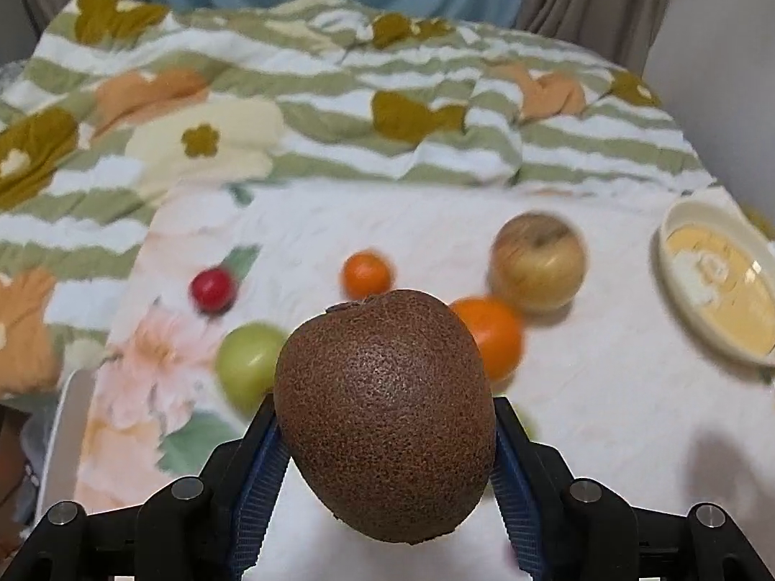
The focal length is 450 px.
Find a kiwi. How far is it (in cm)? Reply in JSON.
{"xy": [385, 411], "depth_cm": 8.7}
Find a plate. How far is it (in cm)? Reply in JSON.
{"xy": [724, 281], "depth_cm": 35.8}
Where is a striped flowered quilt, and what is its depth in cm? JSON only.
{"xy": [317, 73], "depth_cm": 80.1}
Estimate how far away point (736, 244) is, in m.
0.387
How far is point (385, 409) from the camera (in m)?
0.087
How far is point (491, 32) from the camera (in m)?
1.102
